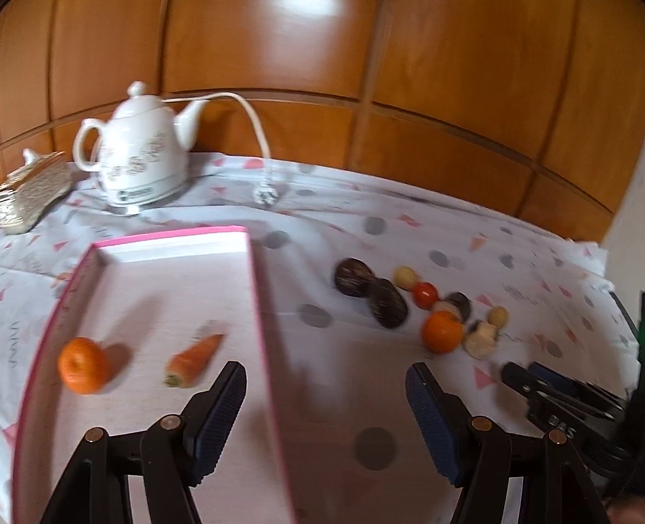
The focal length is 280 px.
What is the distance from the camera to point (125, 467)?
2.05 inches

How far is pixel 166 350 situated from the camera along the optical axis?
0.614 feet

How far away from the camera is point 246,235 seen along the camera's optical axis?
273 mm

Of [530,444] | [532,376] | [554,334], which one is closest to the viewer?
[530,444]

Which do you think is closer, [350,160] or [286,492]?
[286,492]

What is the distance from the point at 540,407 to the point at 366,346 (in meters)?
0.146

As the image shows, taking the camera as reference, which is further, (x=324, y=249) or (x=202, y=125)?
(x=202, y=125)

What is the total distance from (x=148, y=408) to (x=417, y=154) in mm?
533

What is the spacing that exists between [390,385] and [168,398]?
164 mm

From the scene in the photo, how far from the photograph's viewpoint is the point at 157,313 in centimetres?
21.4

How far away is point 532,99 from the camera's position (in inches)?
14.51

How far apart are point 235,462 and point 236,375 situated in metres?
0.081

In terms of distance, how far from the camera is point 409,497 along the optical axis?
0.411 feet

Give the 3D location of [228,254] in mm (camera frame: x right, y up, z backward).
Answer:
(-99, 9, -288)

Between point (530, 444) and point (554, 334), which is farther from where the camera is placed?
point (554, 334)

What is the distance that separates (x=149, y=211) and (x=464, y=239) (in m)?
0.459

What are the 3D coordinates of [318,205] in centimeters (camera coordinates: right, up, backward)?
(-0.6, 8.6, -42.0)

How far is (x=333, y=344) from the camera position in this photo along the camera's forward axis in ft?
0.722

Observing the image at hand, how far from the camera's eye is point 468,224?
0.465m

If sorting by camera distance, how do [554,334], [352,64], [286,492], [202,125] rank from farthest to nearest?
[202,125] → [352,64] → [554,334] → [286,492]

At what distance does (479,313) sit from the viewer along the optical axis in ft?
0.957

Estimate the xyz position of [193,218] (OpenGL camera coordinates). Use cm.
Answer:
(-16.7, 5.9, -33.8)

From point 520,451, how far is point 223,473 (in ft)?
0.509
